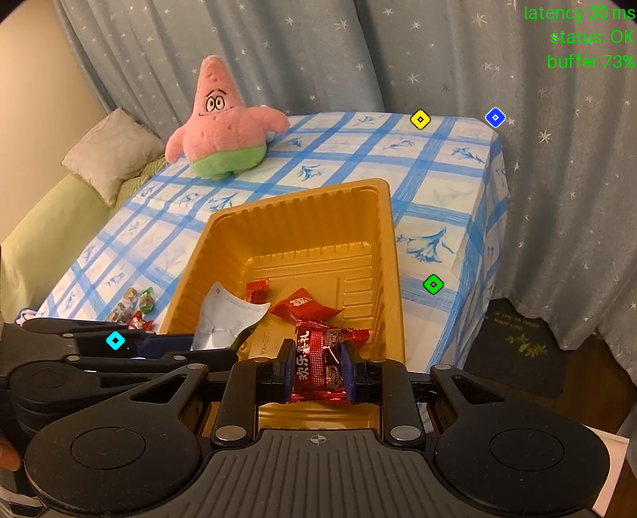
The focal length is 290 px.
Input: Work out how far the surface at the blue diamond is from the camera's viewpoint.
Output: ~48.1cm.
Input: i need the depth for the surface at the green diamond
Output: ~27.6cm.
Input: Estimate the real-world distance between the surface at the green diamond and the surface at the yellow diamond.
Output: ~42.8cm.
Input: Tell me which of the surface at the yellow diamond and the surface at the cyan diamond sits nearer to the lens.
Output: The surface at the cyan diamond.
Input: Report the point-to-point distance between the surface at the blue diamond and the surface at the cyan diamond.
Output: ~70.8cm.
